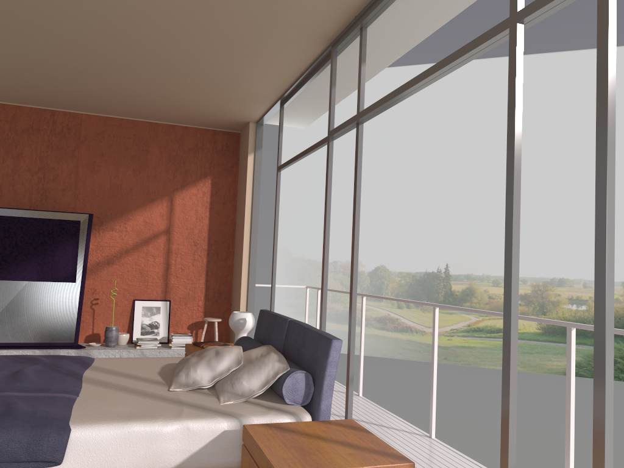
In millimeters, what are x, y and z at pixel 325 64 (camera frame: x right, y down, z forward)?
(119, -1470, 4679)

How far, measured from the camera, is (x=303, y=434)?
2429 millimetres

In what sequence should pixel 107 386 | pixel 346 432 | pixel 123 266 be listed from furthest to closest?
pixel 123 266
pixel 107 386
pixel 346 432

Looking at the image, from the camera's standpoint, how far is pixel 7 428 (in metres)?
2.31

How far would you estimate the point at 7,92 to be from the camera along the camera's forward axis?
616 centimetres

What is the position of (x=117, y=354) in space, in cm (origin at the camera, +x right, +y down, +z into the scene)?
(-226, 140, 628)

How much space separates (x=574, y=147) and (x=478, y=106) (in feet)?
13.4

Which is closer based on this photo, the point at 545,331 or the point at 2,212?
the point at 2,212

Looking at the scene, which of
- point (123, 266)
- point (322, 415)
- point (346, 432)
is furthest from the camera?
point (123, 266)

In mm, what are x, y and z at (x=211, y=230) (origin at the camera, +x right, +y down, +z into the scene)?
(-1359, -45, 7280)

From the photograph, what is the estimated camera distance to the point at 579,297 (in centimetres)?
2063

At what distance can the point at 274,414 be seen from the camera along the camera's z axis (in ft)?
8.96

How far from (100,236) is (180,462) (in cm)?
487

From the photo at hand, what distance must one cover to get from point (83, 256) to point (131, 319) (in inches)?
41.8

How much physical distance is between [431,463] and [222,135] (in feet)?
17.0

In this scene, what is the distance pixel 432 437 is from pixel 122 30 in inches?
158

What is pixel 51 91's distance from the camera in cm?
602

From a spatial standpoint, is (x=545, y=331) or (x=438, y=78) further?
(x=545, y=331)

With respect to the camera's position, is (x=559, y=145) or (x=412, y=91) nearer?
(x=412, y=91)

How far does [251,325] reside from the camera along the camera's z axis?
4668mm

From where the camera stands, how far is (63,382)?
312 cm

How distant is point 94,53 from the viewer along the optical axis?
4875mm

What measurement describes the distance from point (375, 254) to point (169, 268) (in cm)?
1711
